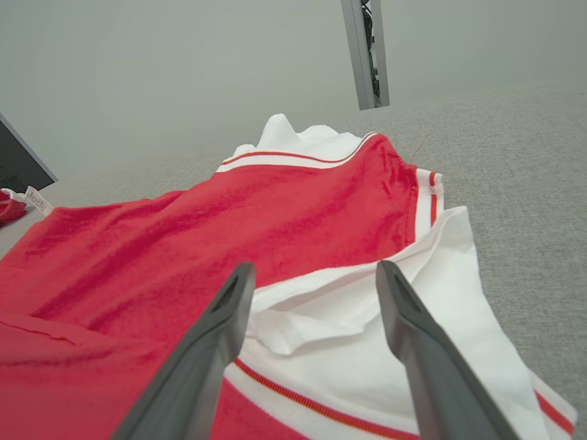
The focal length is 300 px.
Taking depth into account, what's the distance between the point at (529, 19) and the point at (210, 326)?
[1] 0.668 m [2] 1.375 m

1

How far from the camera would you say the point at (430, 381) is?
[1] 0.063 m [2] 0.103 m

1

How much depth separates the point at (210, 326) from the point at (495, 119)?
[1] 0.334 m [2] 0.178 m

2

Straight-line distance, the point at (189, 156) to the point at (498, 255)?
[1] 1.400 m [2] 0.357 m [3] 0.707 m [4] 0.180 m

2

